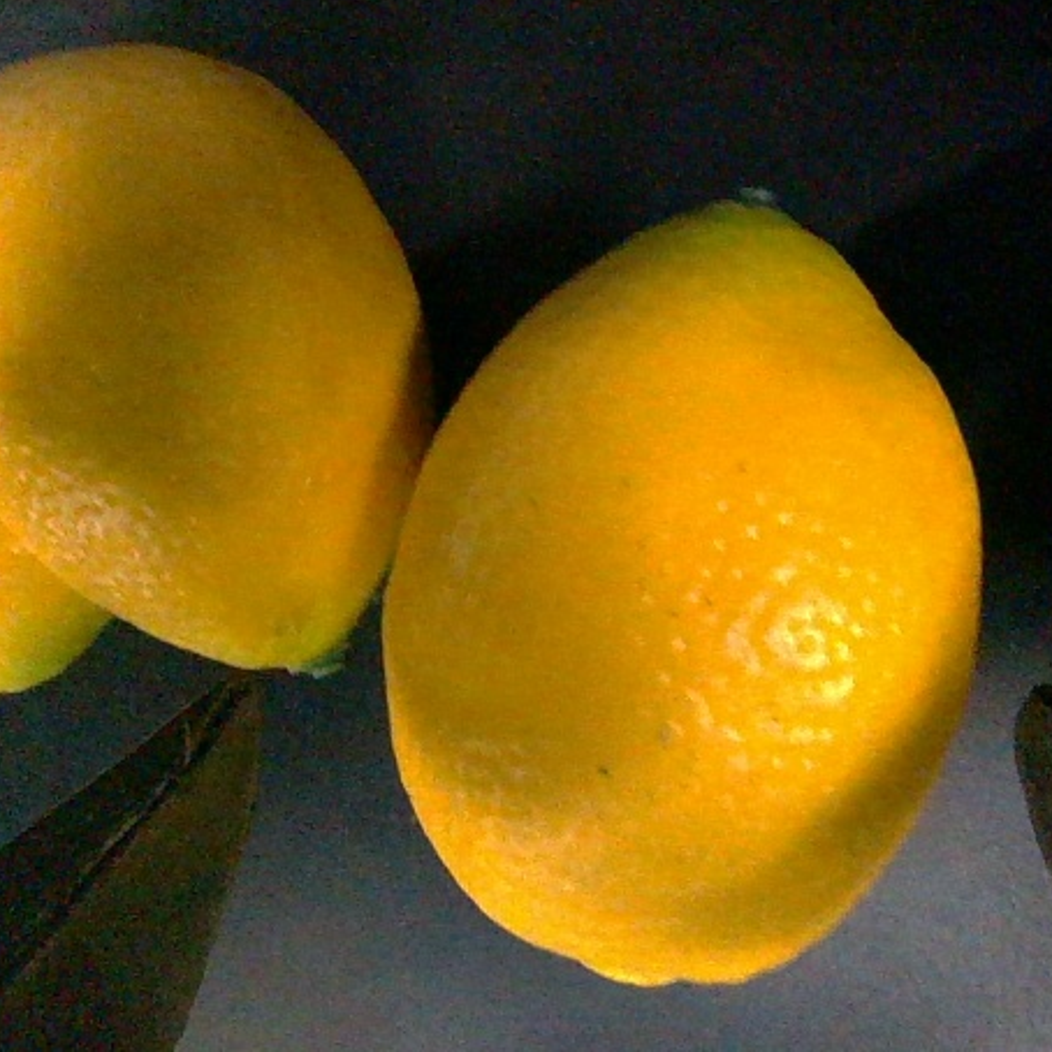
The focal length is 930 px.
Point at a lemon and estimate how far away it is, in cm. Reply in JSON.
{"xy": [682, 589], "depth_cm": 8.0}
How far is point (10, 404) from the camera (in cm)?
10.4
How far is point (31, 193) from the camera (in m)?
0.101
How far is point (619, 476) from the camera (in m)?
0.082
